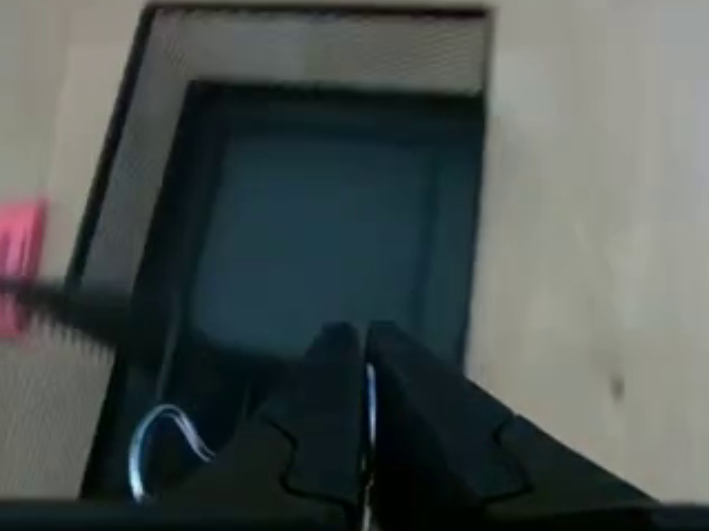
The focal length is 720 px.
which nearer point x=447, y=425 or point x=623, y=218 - point x=447, y=425
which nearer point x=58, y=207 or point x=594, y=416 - point x=594, y=416
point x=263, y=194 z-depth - 24.3 centimeters
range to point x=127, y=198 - 24.7 centimeters
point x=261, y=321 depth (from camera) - 22.8 centimeters
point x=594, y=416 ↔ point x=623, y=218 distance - 6.3 centimeters
